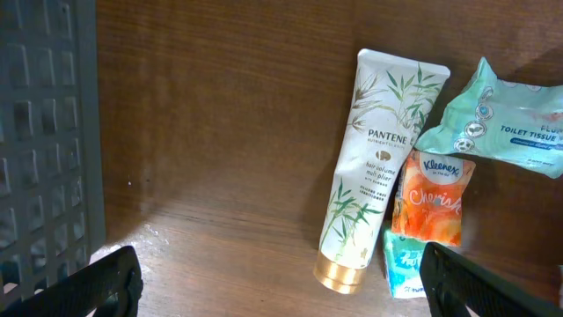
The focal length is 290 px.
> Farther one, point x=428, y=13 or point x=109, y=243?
point x=109, y=243
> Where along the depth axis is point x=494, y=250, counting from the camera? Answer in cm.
28.0
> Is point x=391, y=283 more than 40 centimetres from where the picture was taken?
No.
